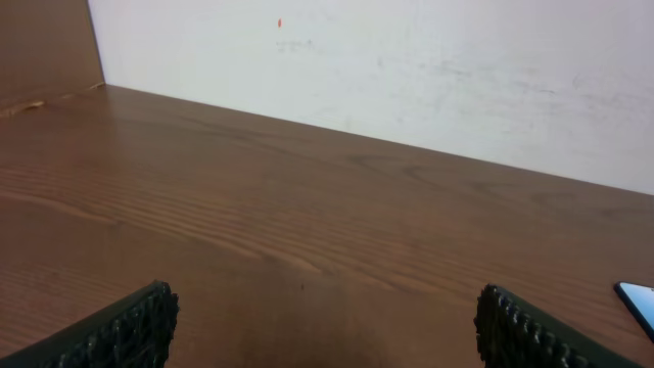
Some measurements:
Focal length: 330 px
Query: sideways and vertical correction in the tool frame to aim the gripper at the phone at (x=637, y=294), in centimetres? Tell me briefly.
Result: Shift 32.5 centimetres right and 18.6 centimetres down.
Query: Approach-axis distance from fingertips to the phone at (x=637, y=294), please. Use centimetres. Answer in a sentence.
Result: Projected onto the approach axis, the distance from the fingertips to the phone at (x=637, y=294) comes to 19.1 centimetres.
